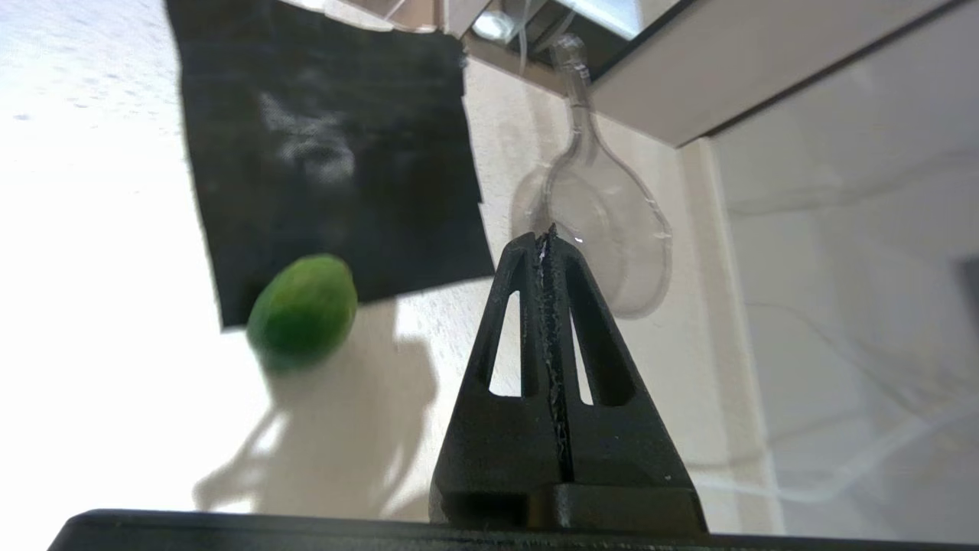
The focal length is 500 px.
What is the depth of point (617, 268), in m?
0.524
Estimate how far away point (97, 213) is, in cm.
32.7
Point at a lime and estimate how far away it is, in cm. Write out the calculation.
Position in the image: (304, 310)
Edges: (251, 346), (354, 283)
Apparent span = √((354 − 251)² + (346 − 283)²) = 121 px
True span ≈ 7.8 cm
Depth = focal length × true span ÷ apparent span = 500 × 7.8 ÷ 121 = 32.2 cm
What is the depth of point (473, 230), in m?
0.502
